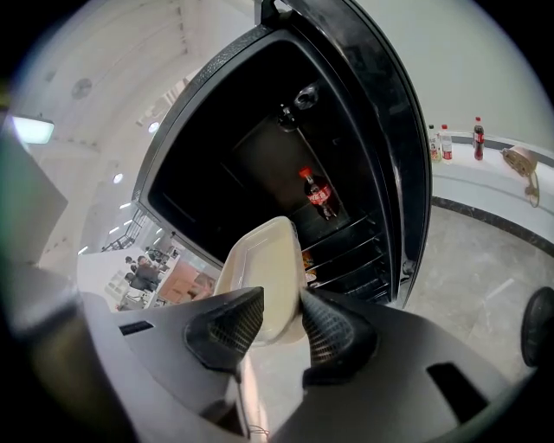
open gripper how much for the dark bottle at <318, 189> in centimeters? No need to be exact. 6 centimetres
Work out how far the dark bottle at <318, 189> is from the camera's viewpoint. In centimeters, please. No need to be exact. 32 centimetres
